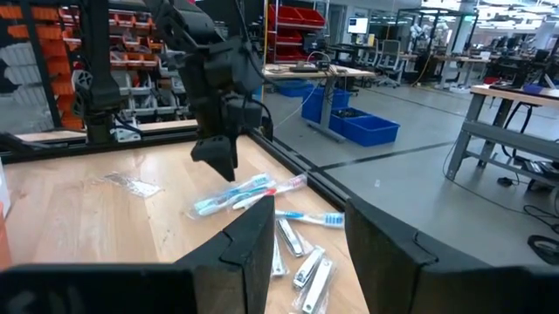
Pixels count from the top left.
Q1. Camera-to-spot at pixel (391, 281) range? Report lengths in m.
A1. 0.07

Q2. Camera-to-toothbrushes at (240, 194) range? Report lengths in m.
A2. 0.52

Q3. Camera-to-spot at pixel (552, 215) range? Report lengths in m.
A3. 2.03

